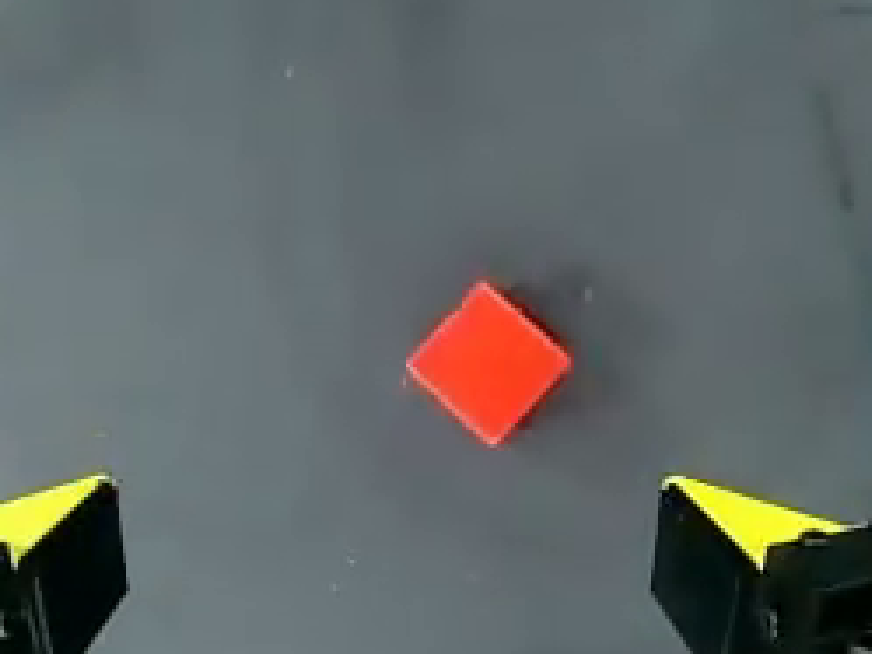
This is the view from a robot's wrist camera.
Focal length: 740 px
<question>0.02 m wide hole, the red cube at pixel 488,361 pass or not</question>
<answer>no</answer>
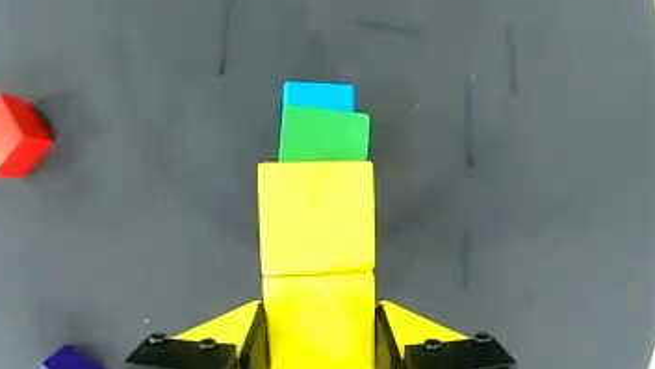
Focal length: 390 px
<question>0.017 m wide hole, the yellow cube at pixel 316,206 pass or not</question>
<answer>no</answer>
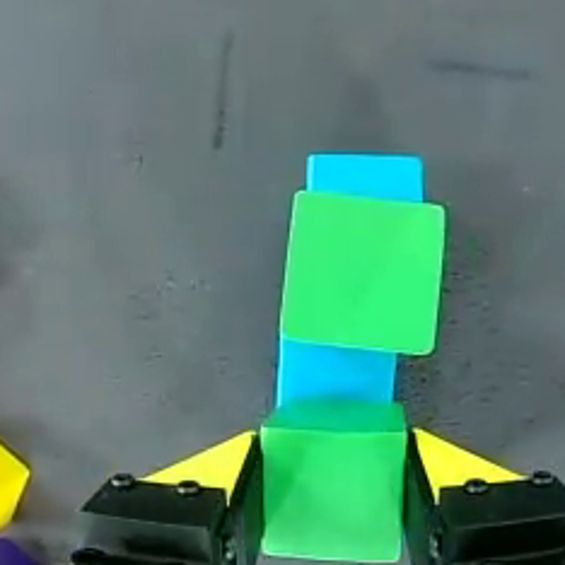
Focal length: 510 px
<question>0.053 m wide hole, the placed green cube at pixel 365,257 pass or not</question>
<answer>yes</answer>
